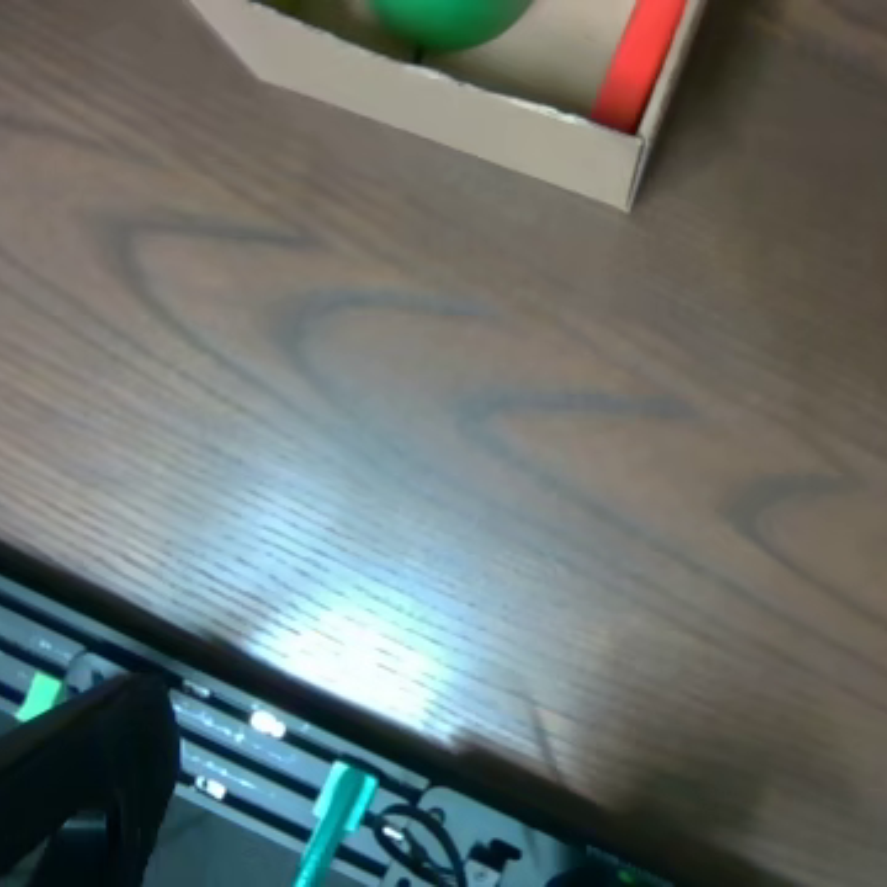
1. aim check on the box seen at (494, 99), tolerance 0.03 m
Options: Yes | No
No
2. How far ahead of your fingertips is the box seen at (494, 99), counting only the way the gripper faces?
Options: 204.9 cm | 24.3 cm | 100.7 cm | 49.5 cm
24.3 cm
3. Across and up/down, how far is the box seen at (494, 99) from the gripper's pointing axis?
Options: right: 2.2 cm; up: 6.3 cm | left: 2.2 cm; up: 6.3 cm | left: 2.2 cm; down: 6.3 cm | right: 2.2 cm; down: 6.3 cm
left: 2.2 cm; up: 6.3 cm
